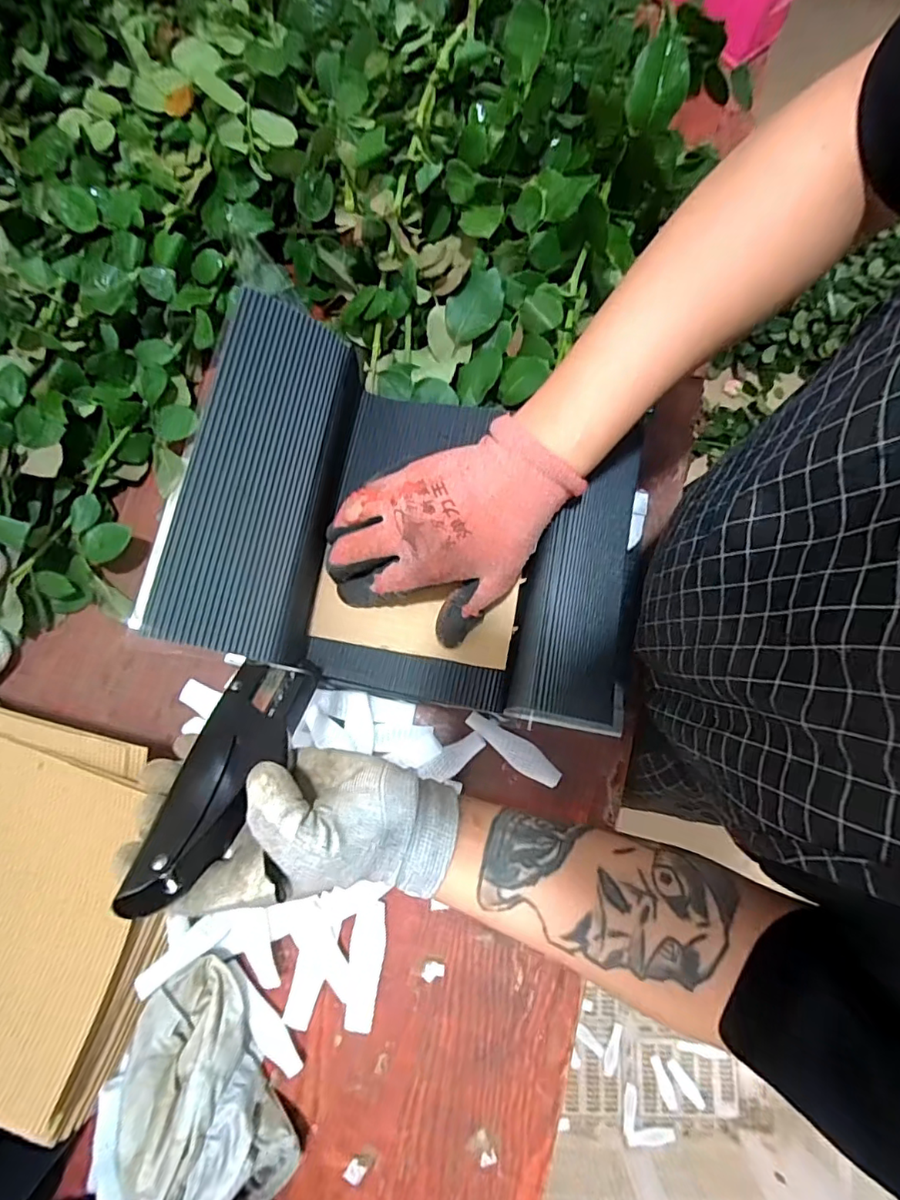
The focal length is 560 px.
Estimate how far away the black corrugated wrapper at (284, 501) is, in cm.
35.6
